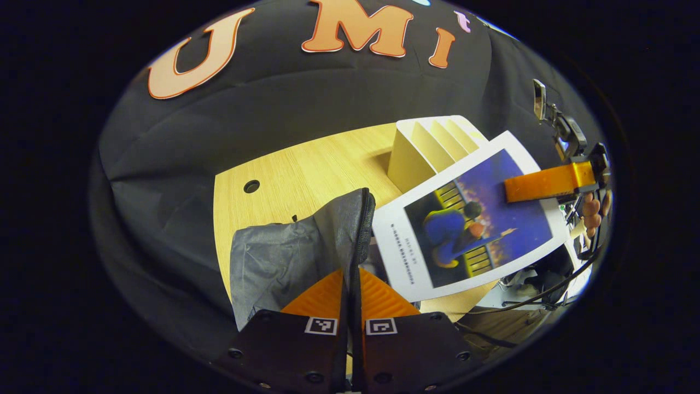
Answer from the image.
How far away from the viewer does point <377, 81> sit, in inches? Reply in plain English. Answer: The camera is separated from point <377, 81> by 19.2 in.
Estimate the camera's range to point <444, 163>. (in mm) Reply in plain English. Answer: The camera is separated from point <444, 163> by 379 mm.
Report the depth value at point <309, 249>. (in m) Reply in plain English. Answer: The range from the camera to point <309, 249> is 0.344 m.
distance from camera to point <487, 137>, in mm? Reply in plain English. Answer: Relative to the camera, point <487, 137> sits at a depth of 736 mm.
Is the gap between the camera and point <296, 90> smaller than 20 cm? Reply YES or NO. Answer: NO.
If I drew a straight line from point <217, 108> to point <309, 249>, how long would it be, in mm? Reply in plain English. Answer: distance from point <217, 108> to point <309, 249> is roughly 491 mm
